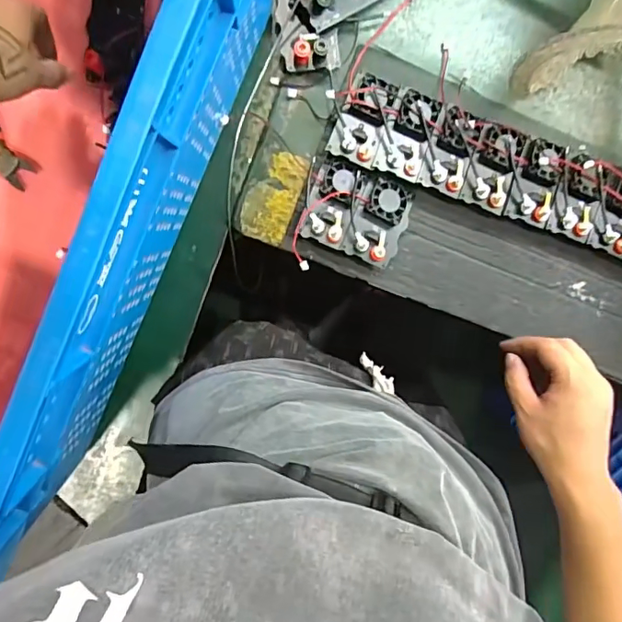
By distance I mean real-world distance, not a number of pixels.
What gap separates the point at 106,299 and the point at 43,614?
0.665 feet

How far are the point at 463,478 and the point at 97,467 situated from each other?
15.77 inches

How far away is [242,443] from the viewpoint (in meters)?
0.39

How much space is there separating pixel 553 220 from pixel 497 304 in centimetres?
10.7

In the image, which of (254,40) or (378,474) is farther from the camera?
(254,40)

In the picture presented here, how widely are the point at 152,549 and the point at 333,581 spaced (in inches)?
4.30

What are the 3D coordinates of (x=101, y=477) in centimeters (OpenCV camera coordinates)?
(-23.7, 18.8, 58.8)

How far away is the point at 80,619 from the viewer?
0.18 meters

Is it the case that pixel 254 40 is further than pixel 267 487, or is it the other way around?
pixel 254 40

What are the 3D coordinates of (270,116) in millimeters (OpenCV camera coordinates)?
(-42, -201, 537)

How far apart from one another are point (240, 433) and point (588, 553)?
281mm

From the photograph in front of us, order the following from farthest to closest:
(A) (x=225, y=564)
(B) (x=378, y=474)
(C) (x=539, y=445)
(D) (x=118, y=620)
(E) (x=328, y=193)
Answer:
(E) (x=328, y=193) → (C) (x=539, y=445) → (B) (x=378, y=474) → (A) (x=225, y=564) → (D) (x=118, y=620)

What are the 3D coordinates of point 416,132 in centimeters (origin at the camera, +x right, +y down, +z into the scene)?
(10.7, -18.1, 52.9)

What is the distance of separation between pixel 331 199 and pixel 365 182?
0.131 ft

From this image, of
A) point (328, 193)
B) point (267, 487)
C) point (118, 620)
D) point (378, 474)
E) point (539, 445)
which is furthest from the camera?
point (328, 193)

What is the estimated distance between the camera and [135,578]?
20.3cm

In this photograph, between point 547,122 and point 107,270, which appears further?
point 547,122

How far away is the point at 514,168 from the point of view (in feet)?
1.79

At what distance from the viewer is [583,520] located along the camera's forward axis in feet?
1.32

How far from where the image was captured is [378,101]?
0.52 meters

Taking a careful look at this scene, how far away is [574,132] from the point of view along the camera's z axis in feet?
1.85

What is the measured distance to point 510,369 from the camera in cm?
47.5

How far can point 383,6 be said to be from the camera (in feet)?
1.70
